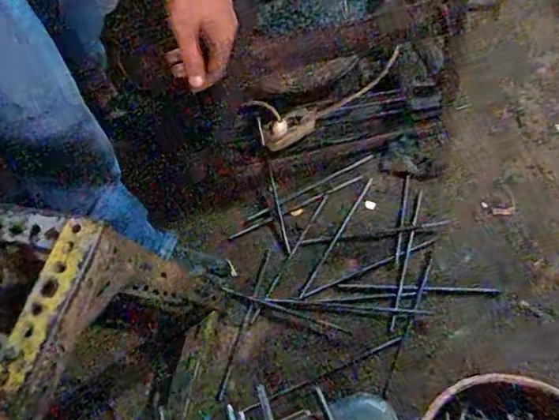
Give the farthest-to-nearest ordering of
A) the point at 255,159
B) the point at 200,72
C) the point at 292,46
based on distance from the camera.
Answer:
the point at 292,46
the point at 255,159
the point at 200,72

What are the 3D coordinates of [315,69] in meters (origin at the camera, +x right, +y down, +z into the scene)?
(0.083, -0.325, 1.151)

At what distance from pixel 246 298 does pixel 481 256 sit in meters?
0.470

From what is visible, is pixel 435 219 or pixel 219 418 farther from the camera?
pixel 435 219

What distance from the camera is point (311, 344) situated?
89.6cm

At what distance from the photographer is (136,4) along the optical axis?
85.1 centimetres

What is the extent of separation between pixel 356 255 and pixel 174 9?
0.679 metres

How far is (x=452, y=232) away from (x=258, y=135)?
1.479ft

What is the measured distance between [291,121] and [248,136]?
115 millimetres

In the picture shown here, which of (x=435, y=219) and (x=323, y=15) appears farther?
(x=323, y=15)

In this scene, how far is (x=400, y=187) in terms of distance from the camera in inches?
41.91

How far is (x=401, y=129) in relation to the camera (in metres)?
1.107

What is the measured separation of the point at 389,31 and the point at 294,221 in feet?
1.591

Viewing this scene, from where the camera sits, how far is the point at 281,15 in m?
1.166

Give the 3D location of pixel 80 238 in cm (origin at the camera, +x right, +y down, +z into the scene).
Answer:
(-17.3, 2.4, 43.2)

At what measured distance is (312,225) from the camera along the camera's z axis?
104.2 centimetres

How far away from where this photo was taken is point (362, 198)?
105.3cm

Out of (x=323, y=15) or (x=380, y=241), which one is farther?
(x=323, y=15)

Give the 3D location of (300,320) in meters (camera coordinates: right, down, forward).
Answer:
(0.039, 0.204, 0.921)

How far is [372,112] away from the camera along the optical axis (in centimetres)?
112.9

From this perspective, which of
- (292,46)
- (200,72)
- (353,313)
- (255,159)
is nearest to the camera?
(200,72)

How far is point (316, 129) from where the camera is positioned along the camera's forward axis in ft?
3.680

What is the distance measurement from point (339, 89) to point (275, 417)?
0.813 meters
